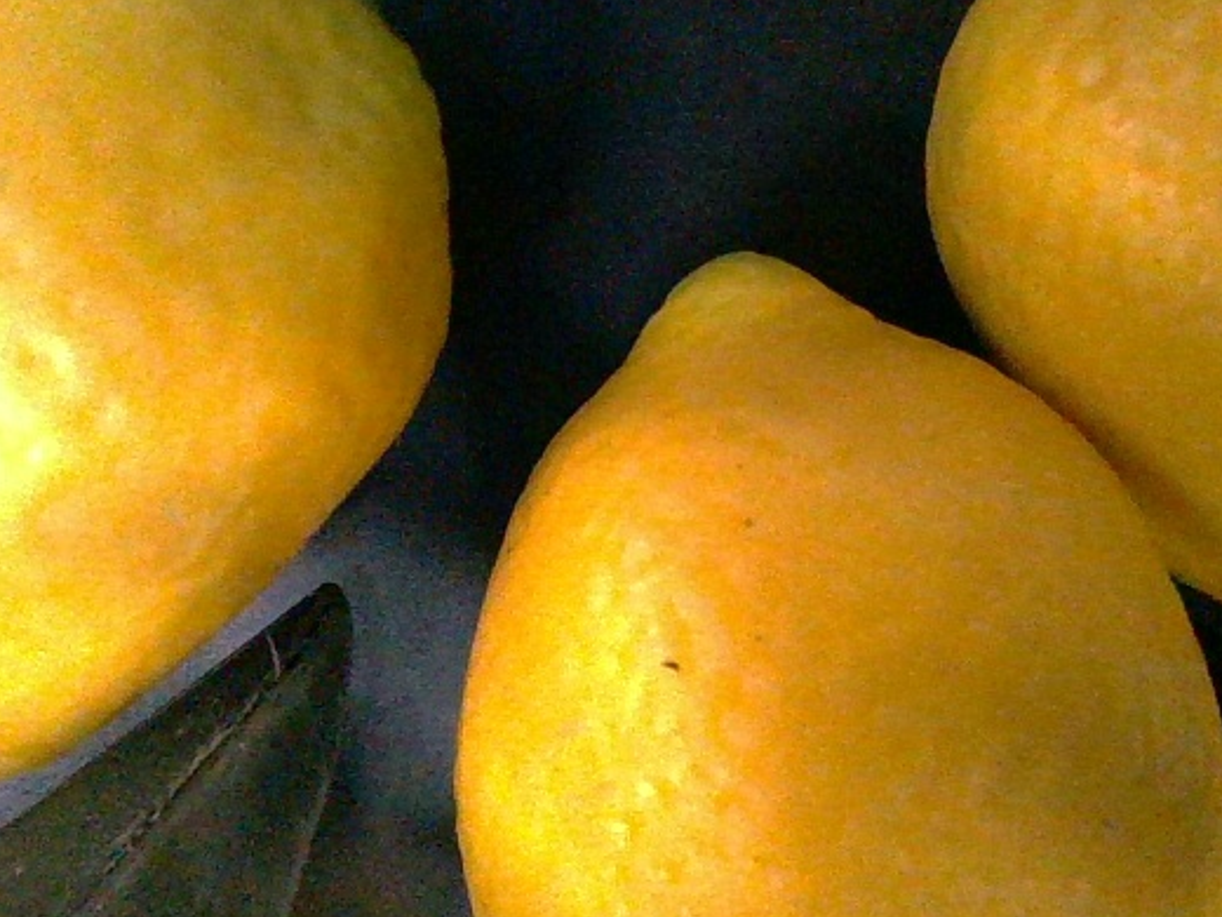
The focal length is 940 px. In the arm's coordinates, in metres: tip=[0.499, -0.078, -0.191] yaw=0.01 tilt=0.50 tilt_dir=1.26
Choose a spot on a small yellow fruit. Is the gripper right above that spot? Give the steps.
Small yellow fruit: pixel (1171, 123)
Where the gripper would land: (732, 625)
Offset right in the image ≈ 0.019 m
Offset up in the image ≈ 0.045 m
Image right, in the arm's axes = (cos(yaw), sin(yaw)) = (cos(0.01), sin(0.01)) = (1.000, 0.010)
Image up, in the arm's axes = (-sin(yaw), cos(yaw)) = (-0.010, 1.000)
Move = offset right × image right + offset up × image up = 0.019 × (1.000, 0.010) + 0.045 × (-0.010, 1.000) = (0.019, 0.045) m
Target = tip + move = (0.499, -0.078) + (0.019, 0.045) = (0.518, -0.033) m
Distance to move = √(0.019² + 0.045²) = 0.049 m
Lined up (within 0.02 m)? 0.049 ≥ 0.02, so no
